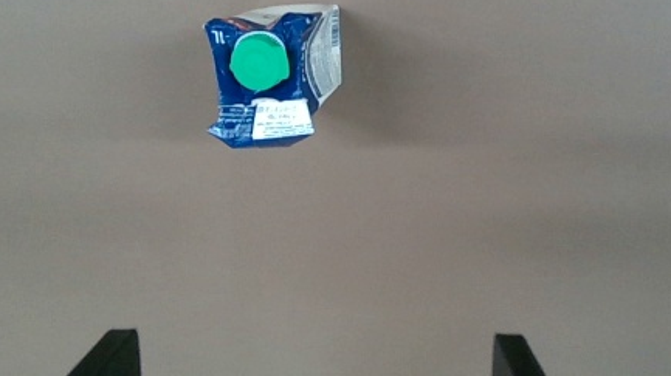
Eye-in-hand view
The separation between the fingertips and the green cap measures 8in.
